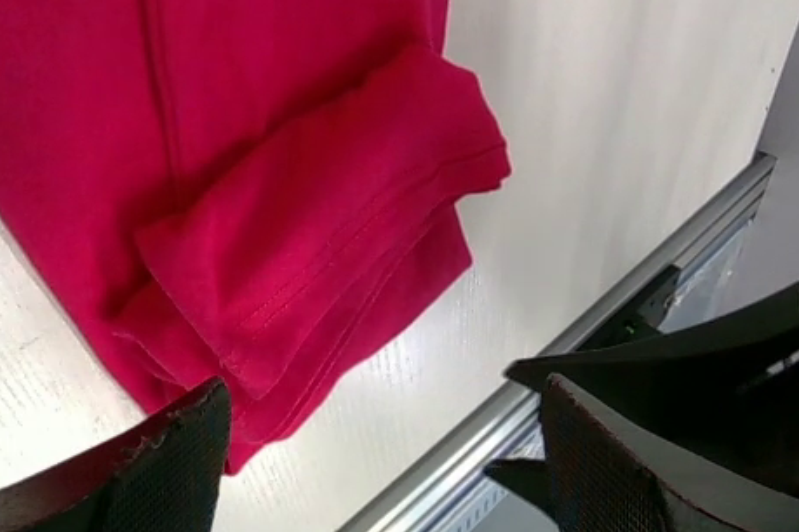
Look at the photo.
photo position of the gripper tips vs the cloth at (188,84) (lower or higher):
lower
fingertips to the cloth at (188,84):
104 millimeters
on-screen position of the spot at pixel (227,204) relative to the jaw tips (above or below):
above
